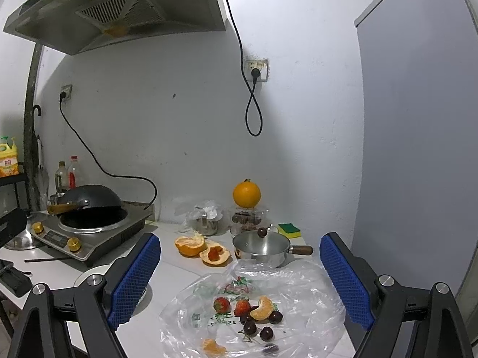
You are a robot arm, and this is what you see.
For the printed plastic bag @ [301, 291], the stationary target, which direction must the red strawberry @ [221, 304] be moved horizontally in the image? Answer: Right.
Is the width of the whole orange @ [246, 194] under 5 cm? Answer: No.
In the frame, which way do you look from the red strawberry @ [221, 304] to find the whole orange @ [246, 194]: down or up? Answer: Up.
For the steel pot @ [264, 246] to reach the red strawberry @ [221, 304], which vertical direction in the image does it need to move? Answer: Down.
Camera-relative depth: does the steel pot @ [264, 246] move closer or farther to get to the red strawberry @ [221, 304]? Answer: Closer.
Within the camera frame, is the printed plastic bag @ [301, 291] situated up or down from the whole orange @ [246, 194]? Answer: Down.
